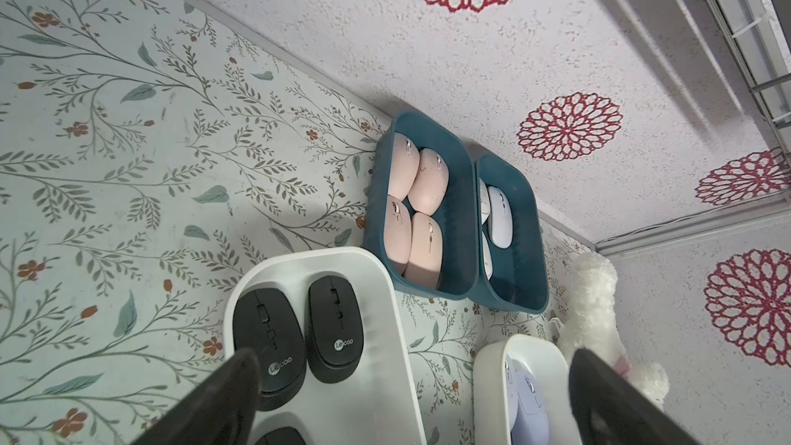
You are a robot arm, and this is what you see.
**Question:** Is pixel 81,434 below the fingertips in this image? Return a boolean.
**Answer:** True.

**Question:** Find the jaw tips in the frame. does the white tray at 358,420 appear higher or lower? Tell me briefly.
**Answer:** In the frame, the white tray at 358,420 appears lower than the jaw tips.

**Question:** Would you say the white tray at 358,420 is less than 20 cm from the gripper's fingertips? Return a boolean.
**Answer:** False

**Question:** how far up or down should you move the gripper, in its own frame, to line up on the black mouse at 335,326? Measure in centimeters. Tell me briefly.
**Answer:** You'd move 18.8 cm down.

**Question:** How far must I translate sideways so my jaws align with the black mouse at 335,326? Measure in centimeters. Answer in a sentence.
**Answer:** The TCP must translate sideways to align with the black mouse at 335,326, by 8.5 cm left.

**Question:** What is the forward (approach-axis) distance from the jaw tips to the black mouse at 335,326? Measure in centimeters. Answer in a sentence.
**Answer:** The fingertips would come level with the black mouse at 335,326 after a forward move of 17.4 cm.

